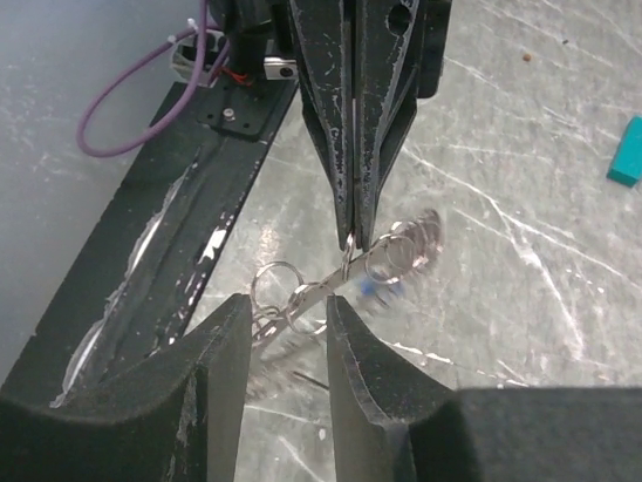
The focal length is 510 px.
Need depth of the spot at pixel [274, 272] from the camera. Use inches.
17.5 inches

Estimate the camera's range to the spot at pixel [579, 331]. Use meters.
0.420 meters

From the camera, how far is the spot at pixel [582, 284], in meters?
0.439 meters

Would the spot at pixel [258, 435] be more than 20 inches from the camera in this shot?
nope

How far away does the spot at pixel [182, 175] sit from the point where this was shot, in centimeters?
48.7 centimeters

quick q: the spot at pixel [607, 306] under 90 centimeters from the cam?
yep

